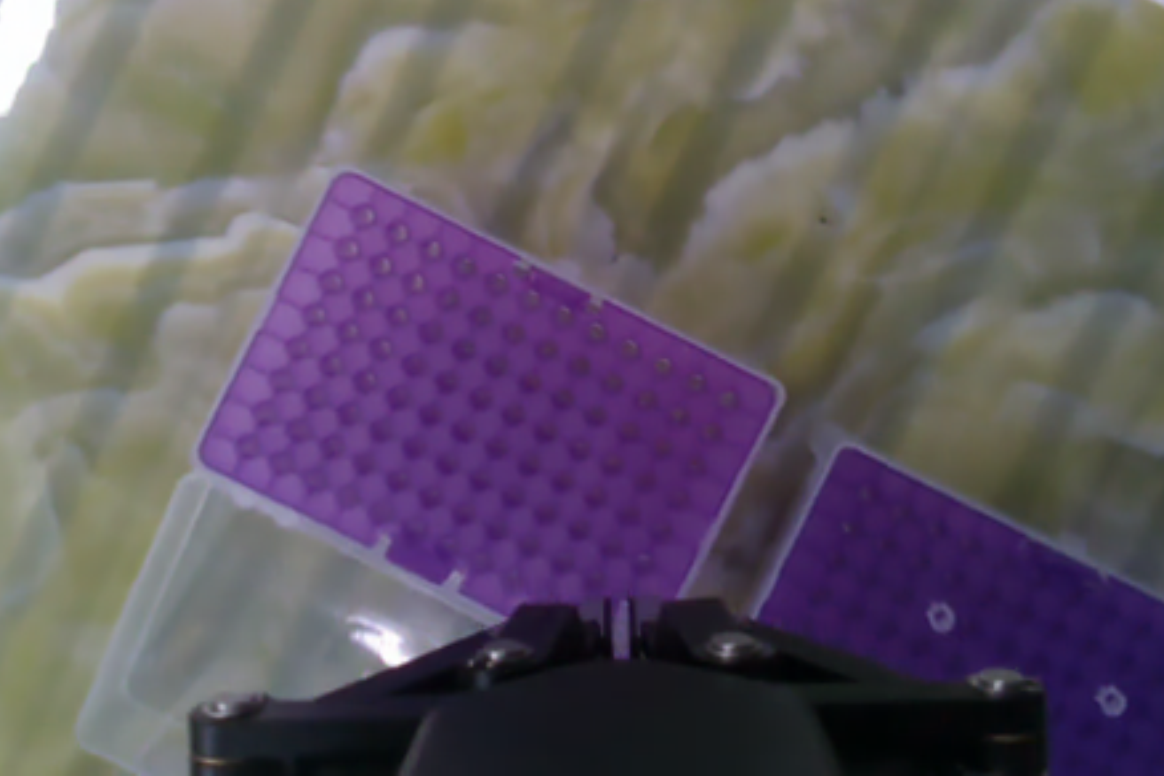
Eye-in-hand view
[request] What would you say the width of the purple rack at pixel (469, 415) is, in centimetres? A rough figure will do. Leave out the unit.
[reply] 8
